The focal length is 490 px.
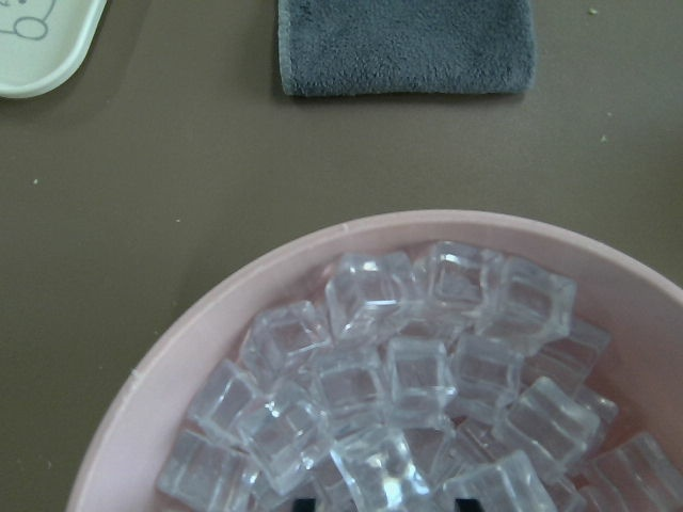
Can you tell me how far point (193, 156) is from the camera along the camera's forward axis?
24.5cm

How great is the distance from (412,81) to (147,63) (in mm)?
135

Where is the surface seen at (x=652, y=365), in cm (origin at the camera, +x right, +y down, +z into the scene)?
(9.1, 3.3, 14.5)

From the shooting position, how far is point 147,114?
24.9 cm

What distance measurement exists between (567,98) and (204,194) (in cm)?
18.6

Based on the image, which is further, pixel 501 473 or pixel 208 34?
pixel 208 34

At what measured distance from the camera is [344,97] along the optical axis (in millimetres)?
248

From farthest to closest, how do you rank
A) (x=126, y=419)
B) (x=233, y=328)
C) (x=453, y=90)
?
(x=453, y=90), (x=233, y=328), (x=126, y=419)

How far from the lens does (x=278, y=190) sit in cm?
24.1

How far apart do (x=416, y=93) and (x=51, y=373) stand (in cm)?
22.1

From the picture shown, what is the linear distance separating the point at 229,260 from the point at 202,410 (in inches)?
3.61

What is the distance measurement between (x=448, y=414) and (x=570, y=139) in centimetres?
15.5

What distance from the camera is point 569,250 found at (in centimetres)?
13.9

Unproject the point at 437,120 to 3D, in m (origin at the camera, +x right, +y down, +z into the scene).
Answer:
(0.047, -0.067, 0.245)

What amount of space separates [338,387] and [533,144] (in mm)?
157

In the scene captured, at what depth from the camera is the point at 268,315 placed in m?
0.16

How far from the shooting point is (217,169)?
9.59 inches

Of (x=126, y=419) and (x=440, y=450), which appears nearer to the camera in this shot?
(x=126, y=419)

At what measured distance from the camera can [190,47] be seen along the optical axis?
254 mm

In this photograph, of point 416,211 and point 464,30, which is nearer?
point 416,211

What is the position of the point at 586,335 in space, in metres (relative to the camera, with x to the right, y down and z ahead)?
(0.076, 0.025, 0.153)

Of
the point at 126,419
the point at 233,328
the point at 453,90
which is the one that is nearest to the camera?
the point at 126,419

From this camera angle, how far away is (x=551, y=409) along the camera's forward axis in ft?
0.54
